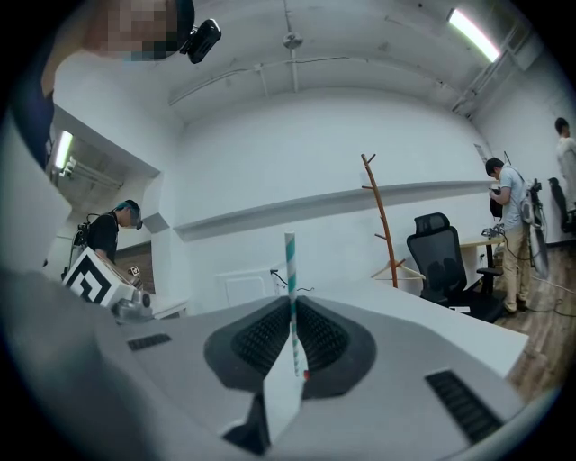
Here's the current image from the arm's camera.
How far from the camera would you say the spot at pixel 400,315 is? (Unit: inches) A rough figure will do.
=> I'd say 15 in.
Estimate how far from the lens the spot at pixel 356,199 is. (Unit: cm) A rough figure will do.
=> The camera is 119 cm from the spot at pixel 356,199.
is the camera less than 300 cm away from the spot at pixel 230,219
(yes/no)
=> Yes
